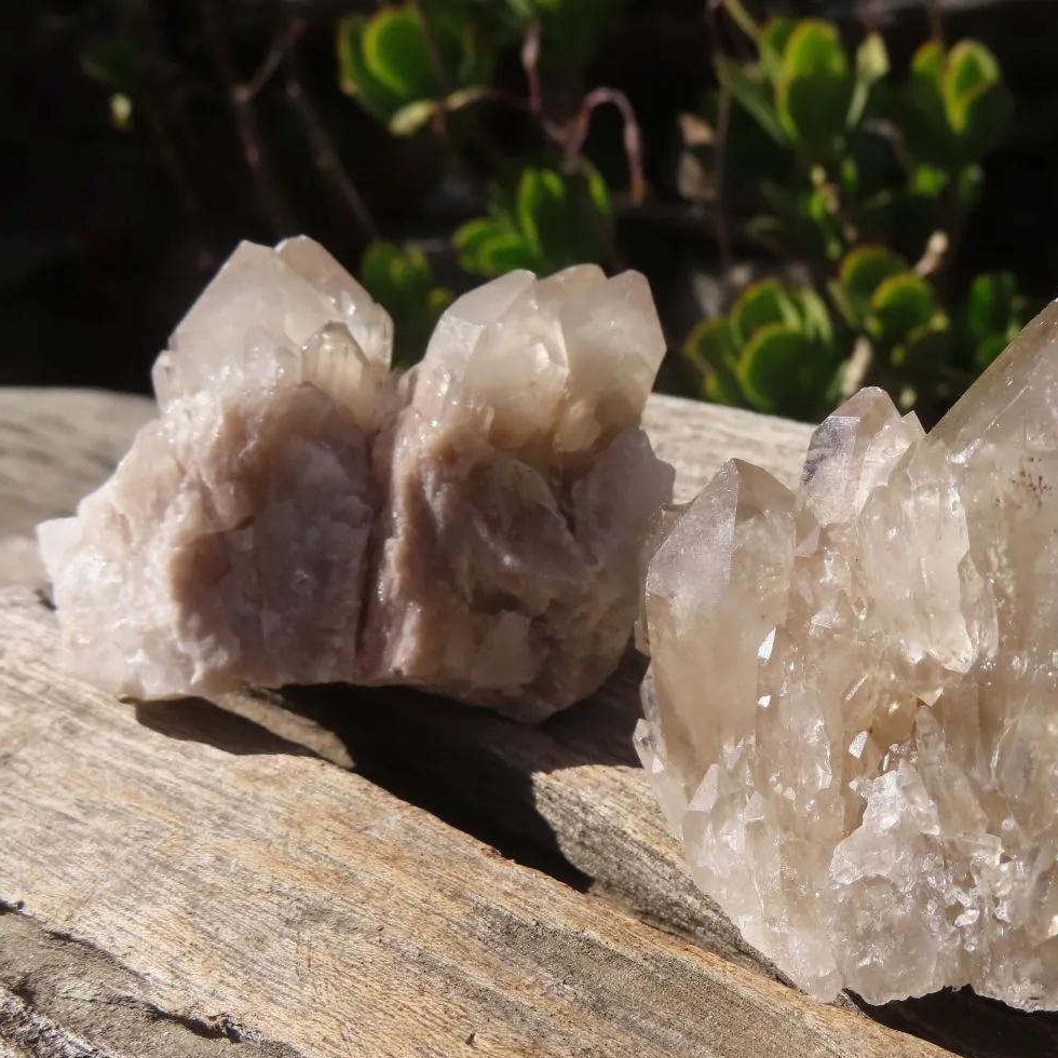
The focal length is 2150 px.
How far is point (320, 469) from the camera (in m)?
0.253
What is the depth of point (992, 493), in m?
0.217
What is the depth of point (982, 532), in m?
0.217
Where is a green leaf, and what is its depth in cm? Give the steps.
Location: (815, 89)
Edge pixels: (814, 19), (816, 161)
Apparent span = √((816 - 814)² + (161 - 19)²) = 142 px
True span ≈ 2.4 cm
Distance = focal length × true span / apparent span = 2150 × 2.4 / 142 = 36.3 cm
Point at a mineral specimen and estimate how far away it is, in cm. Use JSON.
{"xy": [986, 687], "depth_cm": 21.9}
